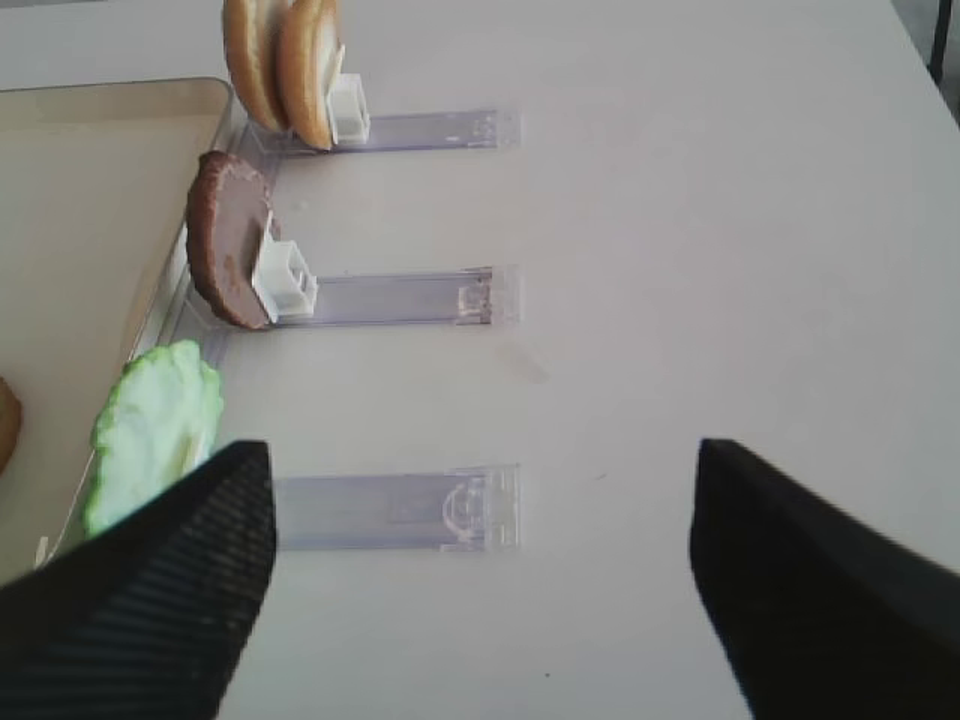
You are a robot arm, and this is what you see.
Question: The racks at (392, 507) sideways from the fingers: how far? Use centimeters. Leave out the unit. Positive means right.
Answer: -4.1

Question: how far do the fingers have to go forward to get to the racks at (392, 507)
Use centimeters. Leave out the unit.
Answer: 18.3

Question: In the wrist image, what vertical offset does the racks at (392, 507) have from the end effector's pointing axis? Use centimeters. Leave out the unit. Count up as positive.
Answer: -13.1

